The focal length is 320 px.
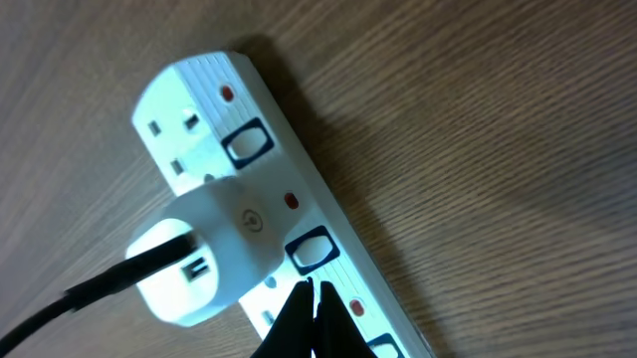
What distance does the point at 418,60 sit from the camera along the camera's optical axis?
4.89 inches

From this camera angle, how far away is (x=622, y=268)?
11.2 centimetres

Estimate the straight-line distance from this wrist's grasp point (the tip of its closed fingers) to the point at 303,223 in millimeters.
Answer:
47

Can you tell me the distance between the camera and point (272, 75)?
15.2 centimetres

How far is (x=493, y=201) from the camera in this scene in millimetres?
125

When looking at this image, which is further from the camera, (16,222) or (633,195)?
(16,222)

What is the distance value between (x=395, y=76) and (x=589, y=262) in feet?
0.325

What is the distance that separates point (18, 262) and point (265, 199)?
13.32 inches

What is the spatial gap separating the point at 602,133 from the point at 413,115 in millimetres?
61

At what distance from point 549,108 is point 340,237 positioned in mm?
90

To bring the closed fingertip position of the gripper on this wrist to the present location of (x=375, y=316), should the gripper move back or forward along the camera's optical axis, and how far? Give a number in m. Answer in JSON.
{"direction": "forward", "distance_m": 0.043}

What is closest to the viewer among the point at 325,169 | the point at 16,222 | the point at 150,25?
the point at 325,169

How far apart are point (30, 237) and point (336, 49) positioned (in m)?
0.335

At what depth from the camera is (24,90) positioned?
24.4 cm

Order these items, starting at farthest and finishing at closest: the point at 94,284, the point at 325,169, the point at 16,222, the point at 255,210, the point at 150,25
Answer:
the point at 16,222 > the point at 150,25 > the point at 325,169 > the point at 255,210 > the point at 94,284

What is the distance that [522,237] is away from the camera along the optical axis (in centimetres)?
12.3

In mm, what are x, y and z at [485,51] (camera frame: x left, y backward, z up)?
(-61, -114, 45)

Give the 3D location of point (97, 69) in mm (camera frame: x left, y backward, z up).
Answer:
(139, -204, 69)

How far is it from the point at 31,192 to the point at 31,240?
53 millimetres

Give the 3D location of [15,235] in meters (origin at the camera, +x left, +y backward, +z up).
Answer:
(0.289, -0.308, -0.055)

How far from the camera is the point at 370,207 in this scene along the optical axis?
0.481 feet

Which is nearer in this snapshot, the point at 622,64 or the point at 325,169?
the point at 622,64

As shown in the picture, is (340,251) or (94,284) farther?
(340,251)

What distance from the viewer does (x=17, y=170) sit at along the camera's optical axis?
0.277 metres

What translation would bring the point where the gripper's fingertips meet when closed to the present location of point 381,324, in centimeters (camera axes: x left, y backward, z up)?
(-2.9, -4.3, -2.8)

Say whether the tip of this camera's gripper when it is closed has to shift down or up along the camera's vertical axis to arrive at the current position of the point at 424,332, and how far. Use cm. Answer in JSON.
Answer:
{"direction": "down", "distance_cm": 3.7}

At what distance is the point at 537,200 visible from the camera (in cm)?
11.8
